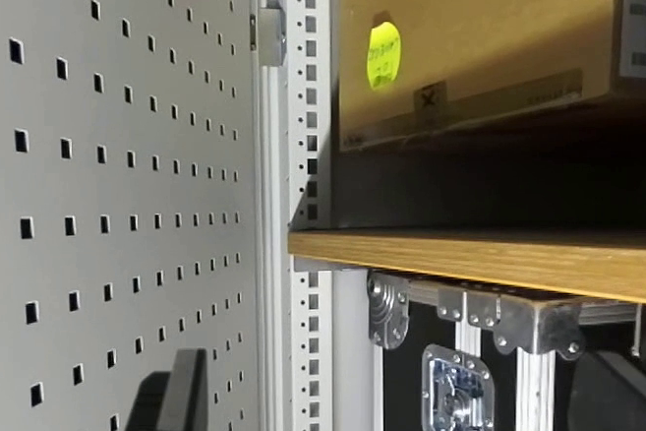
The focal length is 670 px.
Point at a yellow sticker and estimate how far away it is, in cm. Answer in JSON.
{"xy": [384, 36], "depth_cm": 63.5}
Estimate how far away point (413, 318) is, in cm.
67.8
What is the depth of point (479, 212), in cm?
78.9
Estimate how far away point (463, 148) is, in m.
0.67
